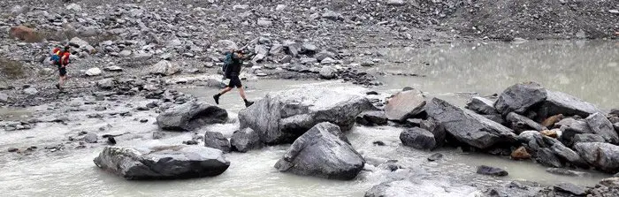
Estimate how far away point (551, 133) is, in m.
9.12
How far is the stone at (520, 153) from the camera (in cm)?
868.0
